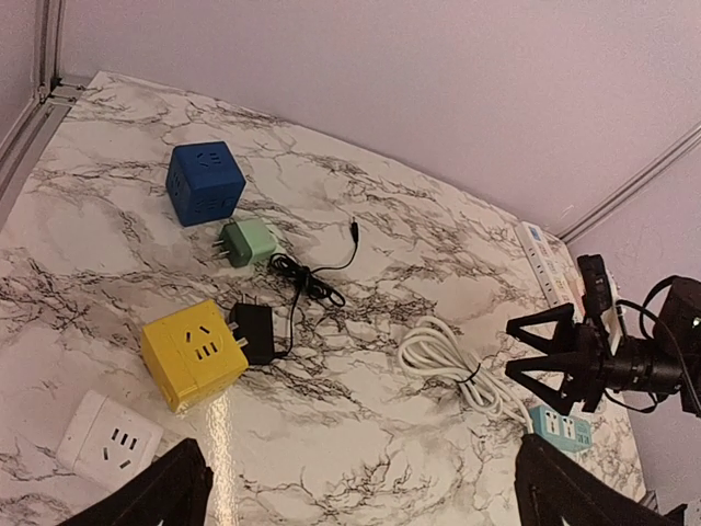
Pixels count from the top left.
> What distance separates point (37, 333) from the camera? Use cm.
Close to 21.8 cm.
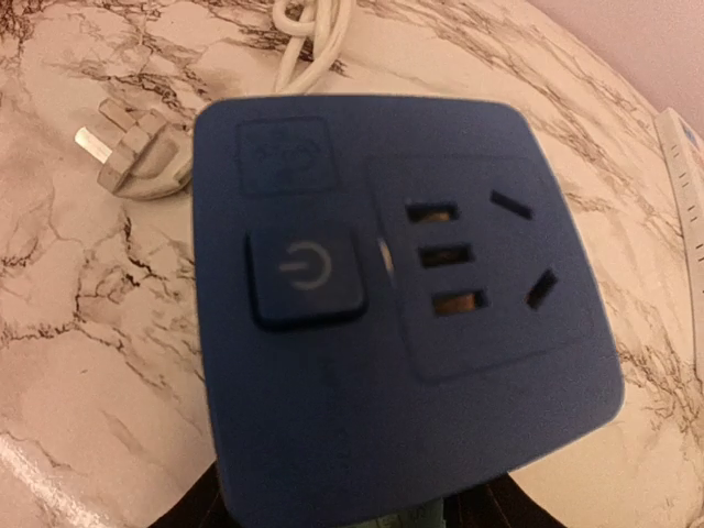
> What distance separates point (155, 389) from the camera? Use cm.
Close to 11.0 cm.
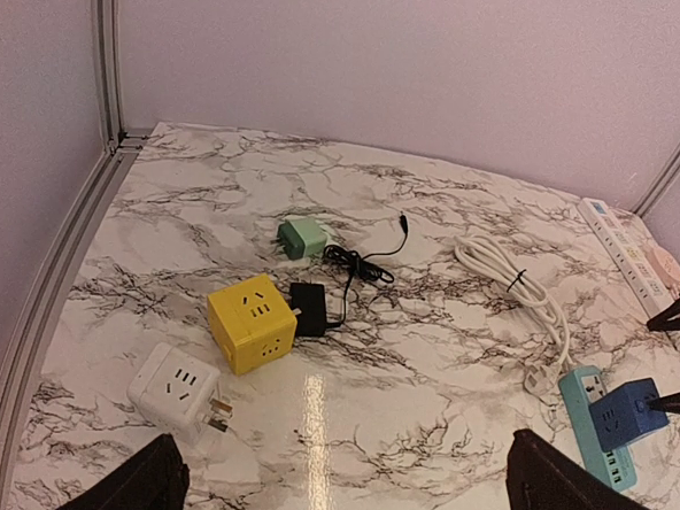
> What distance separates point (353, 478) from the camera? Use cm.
Close to 29.2 cm.
